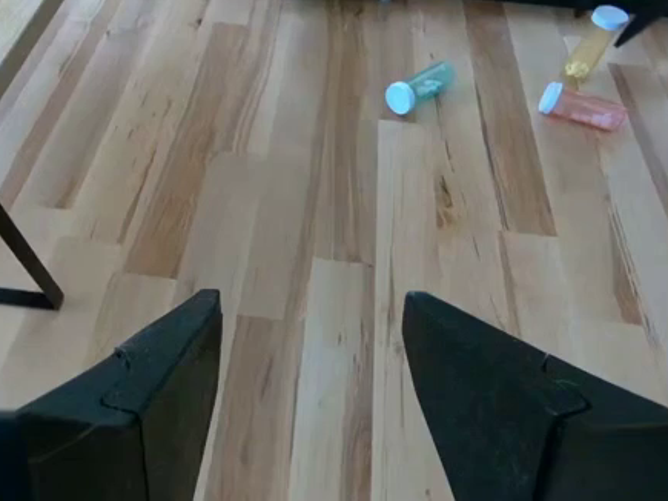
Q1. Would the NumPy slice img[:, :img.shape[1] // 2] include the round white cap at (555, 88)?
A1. no

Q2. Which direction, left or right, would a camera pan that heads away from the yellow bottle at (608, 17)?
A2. left

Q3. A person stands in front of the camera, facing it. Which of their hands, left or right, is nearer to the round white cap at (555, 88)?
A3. left

